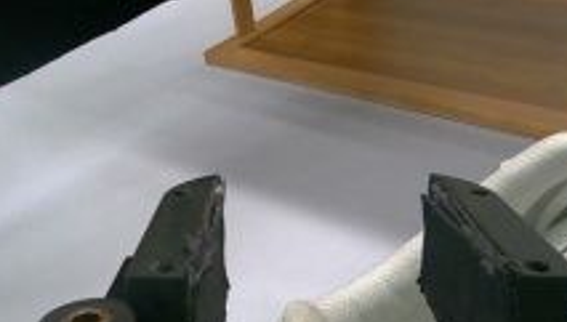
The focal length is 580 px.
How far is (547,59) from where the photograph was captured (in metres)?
0.401

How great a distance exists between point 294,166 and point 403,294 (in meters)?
0.192

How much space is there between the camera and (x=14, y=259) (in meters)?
0.313

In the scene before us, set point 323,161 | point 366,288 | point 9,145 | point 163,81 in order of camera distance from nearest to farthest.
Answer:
point 366,288
point 323,161
point 9,145
point 163,81

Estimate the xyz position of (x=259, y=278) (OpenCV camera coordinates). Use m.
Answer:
(-0.012, 0.057, 0.277)

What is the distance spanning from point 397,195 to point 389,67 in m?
0.140

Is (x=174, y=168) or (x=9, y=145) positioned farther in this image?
(x=9, y=145)

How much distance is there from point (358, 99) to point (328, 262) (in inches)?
6.09

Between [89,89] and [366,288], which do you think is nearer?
[366,288]

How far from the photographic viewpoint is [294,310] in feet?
0.413

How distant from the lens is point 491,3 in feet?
1.609

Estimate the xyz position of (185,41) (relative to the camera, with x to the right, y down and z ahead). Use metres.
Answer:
(-0.089, -0.108, 0.526)

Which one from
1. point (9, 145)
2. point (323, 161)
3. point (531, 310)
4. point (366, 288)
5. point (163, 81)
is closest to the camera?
point (531, 310)

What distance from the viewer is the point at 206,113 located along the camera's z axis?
16.38 inches

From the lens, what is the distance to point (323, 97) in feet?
1.345

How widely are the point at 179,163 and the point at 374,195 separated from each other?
12.7cm

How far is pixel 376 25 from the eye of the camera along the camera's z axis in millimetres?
486

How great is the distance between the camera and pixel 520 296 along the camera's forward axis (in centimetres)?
7.3

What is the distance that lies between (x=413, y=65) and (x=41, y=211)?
0.270 metres

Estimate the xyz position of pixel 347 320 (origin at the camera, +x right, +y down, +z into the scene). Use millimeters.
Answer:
(17, 42, 151)

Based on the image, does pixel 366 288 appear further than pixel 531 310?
Yes

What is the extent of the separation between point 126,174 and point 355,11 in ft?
0.859

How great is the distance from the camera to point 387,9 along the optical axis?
1.672 ft
